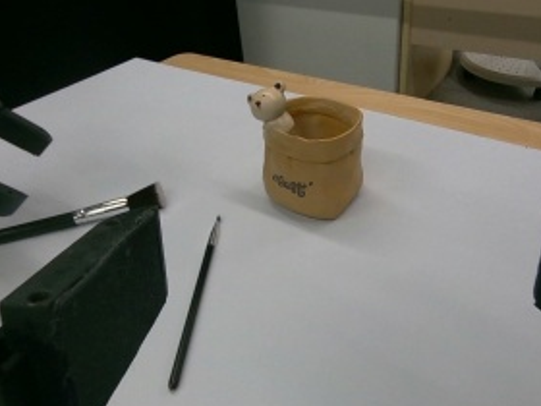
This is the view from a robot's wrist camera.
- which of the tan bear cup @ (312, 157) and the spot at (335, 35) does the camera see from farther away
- the spot at (335, 35)
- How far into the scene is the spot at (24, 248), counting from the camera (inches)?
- 14.3in
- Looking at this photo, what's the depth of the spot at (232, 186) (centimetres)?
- 39.5cm
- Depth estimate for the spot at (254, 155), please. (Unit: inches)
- 17.1in
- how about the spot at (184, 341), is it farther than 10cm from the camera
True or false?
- true
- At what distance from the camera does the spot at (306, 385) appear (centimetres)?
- 23.6cm
